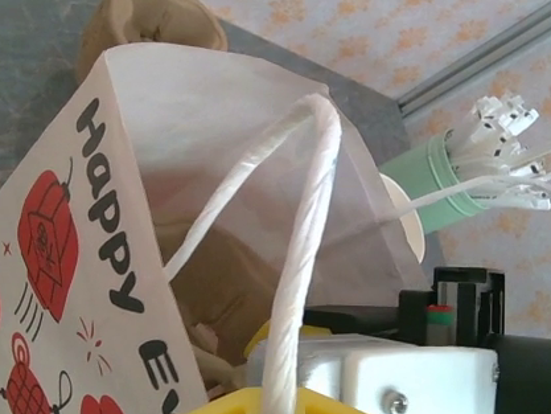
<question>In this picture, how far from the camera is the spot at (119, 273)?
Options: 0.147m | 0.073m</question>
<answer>0.147m</answer>
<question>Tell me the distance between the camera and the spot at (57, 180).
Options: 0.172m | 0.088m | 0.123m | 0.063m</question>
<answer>0.172m</answer>
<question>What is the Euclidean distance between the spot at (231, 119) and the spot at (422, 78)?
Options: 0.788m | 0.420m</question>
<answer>0.788m</answer>
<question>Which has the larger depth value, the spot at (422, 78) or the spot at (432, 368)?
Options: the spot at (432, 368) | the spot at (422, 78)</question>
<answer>the spot at (422, 78)</answer>
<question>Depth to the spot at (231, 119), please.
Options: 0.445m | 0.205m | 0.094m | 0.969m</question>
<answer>0.205m</answer>
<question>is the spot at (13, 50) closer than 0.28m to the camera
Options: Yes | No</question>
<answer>No</answer>
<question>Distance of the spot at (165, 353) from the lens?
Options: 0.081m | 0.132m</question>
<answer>0.132m</answer>
